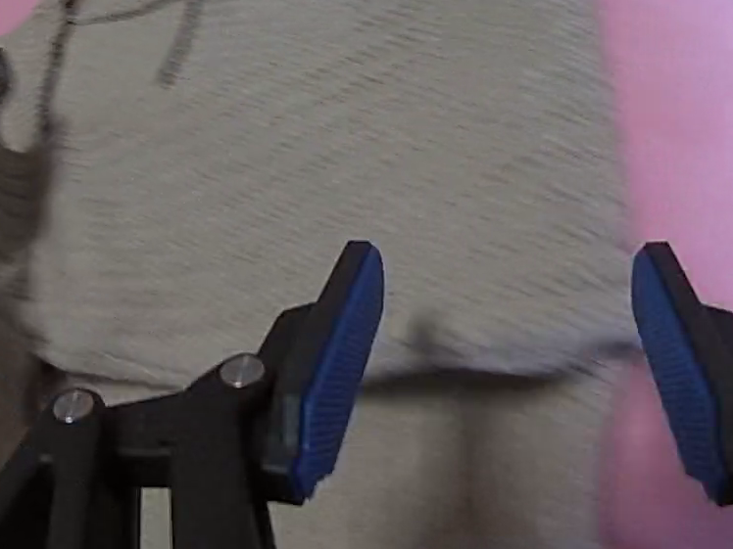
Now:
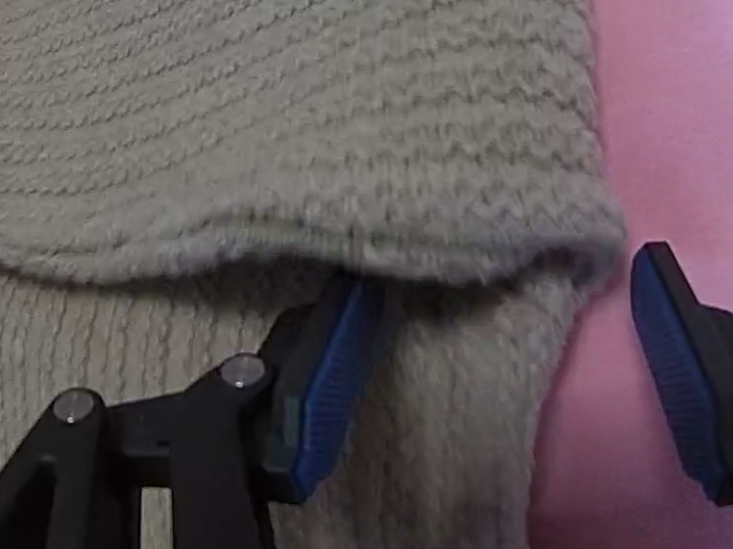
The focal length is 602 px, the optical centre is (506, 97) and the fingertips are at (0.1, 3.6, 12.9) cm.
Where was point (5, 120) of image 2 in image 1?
[130, 255]
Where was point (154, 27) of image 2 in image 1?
[262, 173]
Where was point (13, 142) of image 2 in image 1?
[147, 277]
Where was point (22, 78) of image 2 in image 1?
[139, 219]
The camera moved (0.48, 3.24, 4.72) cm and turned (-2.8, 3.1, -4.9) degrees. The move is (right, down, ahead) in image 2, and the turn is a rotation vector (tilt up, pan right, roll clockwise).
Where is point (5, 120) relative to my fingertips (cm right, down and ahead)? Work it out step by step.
Match in image 1: (130, 255)
Lens distortion: too large to triangulate
Depth by eye ~ 15.3 cm
Right of the camera ~ -17.3 cm
Down from the camera ~ 0.8 cm
Offset = (right, down, depth) - fingertips = (-17.3, 0.8, 15.3) - (0.1, 3.6, 12.9) = (-17.4, -2.8, 2.4) cm
Would the fingertips close on that exact spot? no
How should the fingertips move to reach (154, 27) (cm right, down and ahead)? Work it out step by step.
Match in image 1: (262, 173)
Lens distortion: too large to triangulate
Depth by eye ~ 16.6 cm
Right of the camera ~ -11.2 cm
Down from the camera ~ -2.2 cm
Offset = (right, down, depth) - fingertips = (-11.2, -2.2, 16.6) - (0.1, 3.6, 12.9) = (-11.3, -5.8, 3.7) cm
Would the fingertips close on that exact spot? no
